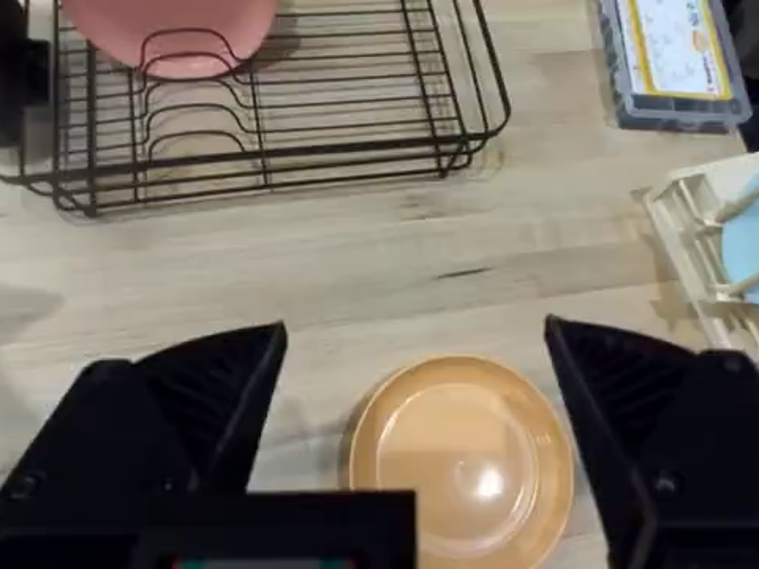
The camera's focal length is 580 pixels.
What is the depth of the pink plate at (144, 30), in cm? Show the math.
True span: about 15.0 cm
Edge pixels: (89, 39), (263, 39)
Span in the image = 263 - 89 = 174 px
Distance from the camera = focal length * true span / span in the image = 580 * 15.0 / 174 = 50.0 cm
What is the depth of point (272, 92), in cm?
56.9
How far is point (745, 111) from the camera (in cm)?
59.8
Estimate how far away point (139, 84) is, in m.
0.551
